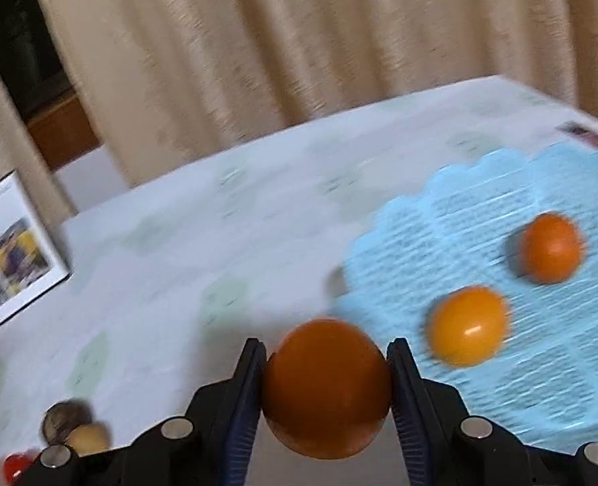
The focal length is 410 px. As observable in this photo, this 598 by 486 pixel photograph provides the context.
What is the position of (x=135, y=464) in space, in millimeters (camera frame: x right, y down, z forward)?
(-31, 41, 65)

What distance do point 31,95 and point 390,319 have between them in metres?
0.962

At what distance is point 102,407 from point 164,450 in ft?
0.737

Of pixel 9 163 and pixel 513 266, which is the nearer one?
pixel 513 266

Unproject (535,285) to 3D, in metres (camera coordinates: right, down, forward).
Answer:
(0.135, 0.024, 0.208)

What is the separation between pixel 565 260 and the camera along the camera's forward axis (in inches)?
7.30

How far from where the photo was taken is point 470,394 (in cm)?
17.3

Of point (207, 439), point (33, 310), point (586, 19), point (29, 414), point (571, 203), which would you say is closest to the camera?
point (207, 439)

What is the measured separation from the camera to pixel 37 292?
1.372 feet

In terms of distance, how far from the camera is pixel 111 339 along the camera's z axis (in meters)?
0.308

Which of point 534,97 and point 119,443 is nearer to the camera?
point 119,443

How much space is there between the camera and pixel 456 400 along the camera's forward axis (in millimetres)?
86

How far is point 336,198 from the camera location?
362 mm

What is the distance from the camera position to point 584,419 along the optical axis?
0.139 metres

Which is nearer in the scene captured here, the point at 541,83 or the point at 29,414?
the point at 29,414

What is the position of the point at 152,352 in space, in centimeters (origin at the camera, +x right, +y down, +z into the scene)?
(-10.7, 7.9, 28.0)

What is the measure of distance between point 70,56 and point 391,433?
2.202ft

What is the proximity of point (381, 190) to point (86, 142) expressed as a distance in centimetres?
64.9

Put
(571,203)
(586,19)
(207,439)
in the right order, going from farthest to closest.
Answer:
(586,19) → (571,203) → (207,439)

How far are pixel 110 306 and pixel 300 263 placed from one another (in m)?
0.184

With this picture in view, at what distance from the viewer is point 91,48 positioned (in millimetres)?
574

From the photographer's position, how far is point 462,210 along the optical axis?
0.235 meters

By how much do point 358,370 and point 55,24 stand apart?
2.239 ft
